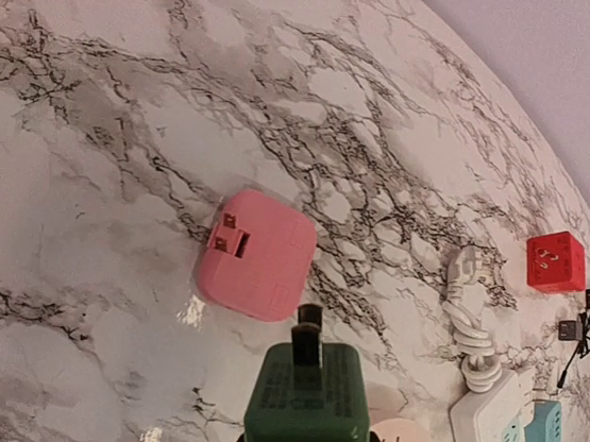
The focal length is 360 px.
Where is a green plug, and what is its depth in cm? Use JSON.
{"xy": [308, 424], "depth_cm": 6.9}
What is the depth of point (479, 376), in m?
0.268
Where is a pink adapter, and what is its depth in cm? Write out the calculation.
Location: (258, 255)
Opposite edges: (239, 310), (279, 202)
Size in pixels = √((279 - 239)² + (310 - 202)²) = 115 px
Real size ≈ 6.4 cm
Distance = focal length × real size / size in pixels = 360 × 6.4 / 115 = 20.0 cm
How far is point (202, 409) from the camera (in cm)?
17.9
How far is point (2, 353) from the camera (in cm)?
13.1
